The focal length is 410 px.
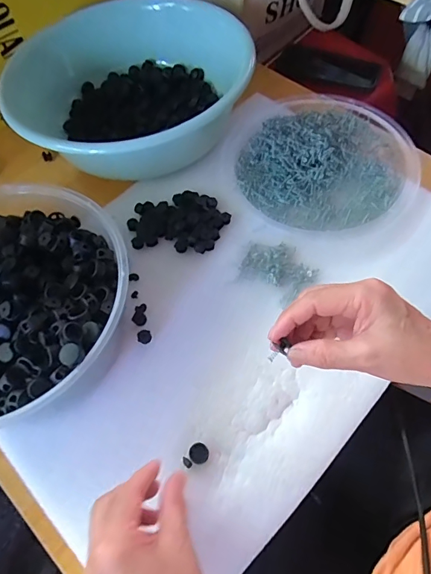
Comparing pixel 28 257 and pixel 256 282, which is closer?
pixel 28 257

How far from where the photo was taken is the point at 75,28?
0.575 meters

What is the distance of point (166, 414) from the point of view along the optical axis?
415 millimetres

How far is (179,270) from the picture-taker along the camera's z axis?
48.6 centimetres

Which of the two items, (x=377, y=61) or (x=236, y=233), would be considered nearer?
(x=236, y=233)

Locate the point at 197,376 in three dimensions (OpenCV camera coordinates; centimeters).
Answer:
(-1.8, 9.3, 42.9)

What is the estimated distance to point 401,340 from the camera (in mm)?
289

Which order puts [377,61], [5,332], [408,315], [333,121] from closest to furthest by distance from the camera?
[408,315] < [5,332] < [333,121] < [377,61]

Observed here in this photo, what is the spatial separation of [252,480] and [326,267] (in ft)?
0.788

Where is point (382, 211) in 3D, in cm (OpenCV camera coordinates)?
(20.0, -9.0, 48.3)

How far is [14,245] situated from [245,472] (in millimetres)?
308

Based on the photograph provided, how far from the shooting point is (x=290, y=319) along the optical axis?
314 mm

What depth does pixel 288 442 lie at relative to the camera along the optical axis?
39.4cm

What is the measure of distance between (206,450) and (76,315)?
0.566ft

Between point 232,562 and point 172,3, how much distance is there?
66.7 cm

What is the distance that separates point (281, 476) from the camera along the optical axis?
37.8 cm

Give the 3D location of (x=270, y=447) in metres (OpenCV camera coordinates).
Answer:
(0.053, 0.153, 0.392)

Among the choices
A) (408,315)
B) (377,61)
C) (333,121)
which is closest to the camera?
(408,315)

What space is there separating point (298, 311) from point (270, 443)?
0.510 feet

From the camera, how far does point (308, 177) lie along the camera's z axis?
510 mm

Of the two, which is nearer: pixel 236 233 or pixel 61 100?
pixel 236 233

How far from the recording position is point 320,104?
572mm

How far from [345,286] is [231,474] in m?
0.209
